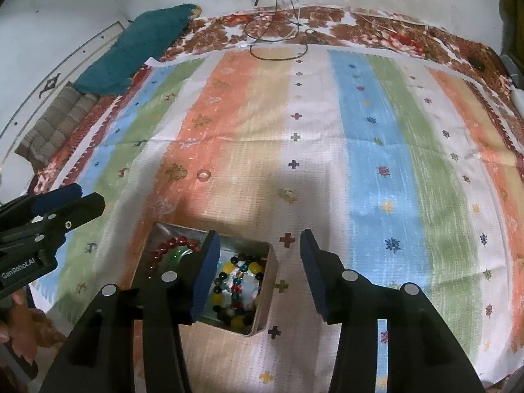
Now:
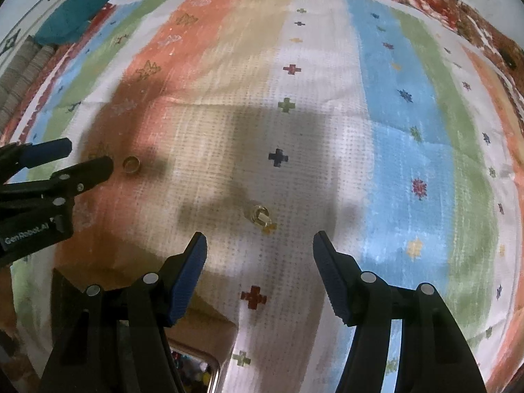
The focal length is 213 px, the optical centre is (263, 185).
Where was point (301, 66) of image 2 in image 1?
[302, 114]
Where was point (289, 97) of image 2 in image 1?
[296, 132]
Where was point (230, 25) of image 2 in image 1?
[253, 89]
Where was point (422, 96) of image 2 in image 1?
[384, 117]
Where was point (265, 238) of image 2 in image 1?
[291, 206]
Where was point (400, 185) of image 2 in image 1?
[369, 170]
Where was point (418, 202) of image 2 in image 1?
[384, 179]
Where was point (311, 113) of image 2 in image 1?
[310, 139]
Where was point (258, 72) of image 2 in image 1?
[276, 120]
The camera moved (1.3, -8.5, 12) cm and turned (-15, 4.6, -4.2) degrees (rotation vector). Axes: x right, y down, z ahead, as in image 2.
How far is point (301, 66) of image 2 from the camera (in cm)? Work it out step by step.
Same point in image 1: (302, 114)
Lens distortion: too large to triangulate
Depth by eye: about 21.0 cm
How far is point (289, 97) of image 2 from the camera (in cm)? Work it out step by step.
Same point in image 1: (296, 132)
Lens distortion: too large to triangulate
Depth by eye: about 19.6 cm
